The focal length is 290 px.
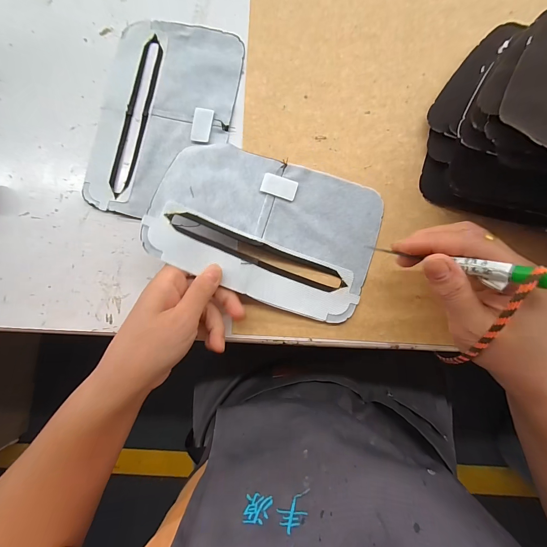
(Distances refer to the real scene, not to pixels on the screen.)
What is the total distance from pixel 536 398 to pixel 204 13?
426 mm

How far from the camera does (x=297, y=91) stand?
277mm

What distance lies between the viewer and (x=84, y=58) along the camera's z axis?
29.1 centimetres

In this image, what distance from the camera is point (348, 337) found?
260 millimetres

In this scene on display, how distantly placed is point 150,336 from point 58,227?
0.178 metres

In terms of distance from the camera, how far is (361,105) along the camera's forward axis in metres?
0.273

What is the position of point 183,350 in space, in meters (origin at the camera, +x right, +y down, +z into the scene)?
(-0.066, 0.057, 0.210)

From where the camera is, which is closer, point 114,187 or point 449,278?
point 449,278

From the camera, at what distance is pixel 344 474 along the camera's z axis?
191 millimetres

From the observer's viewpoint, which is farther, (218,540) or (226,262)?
(226,262)

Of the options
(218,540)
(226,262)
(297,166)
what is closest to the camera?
(218,540)

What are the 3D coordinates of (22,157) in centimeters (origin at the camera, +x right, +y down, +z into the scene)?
(-25.4, -11.7, 28.9)

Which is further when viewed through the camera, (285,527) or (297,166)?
(297,166)

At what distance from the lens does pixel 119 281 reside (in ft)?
0.910

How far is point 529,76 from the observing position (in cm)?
17.8

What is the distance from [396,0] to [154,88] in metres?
0.249

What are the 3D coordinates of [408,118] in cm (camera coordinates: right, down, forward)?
(12.7, -14.6, 26.8)

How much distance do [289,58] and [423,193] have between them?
0.184 metres

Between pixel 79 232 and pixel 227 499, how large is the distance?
265mm

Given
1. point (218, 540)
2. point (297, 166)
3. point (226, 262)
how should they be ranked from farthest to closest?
point (297, 166) → point (226, 262) → point (218, 540)

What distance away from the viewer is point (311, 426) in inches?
9.34

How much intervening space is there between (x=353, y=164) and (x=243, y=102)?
123 mm

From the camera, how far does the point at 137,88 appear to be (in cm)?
28.5
